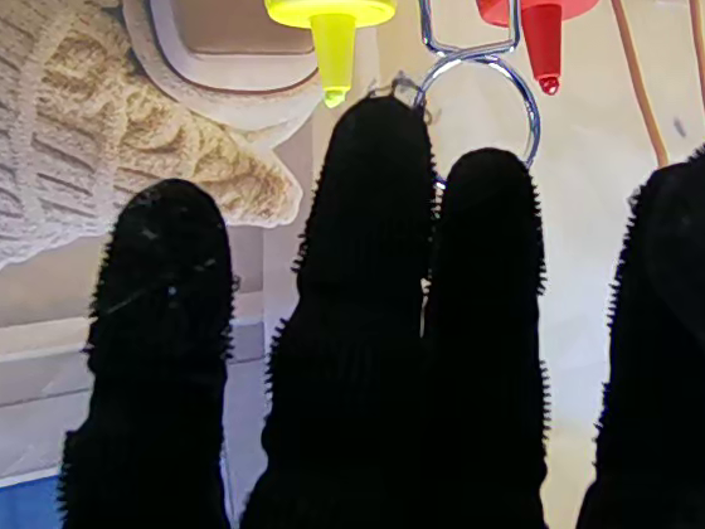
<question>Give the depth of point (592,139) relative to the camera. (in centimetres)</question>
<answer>Somewhere near 53.7 cm.</answer>
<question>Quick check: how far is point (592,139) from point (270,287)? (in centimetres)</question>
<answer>Looks like 29.0 cm.</answer>
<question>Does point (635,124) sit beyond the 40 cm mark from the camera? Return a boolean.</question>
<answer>True</answer>
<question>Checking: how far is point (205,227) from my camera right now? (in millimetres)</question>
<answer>Depth: 100 mm.</answer>
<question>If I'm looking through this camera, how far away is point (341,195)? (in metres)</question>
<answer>0.098 m, roughly.</answer>
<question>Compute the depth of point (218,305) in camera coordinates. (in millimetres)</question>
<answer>102 mm.</answer>
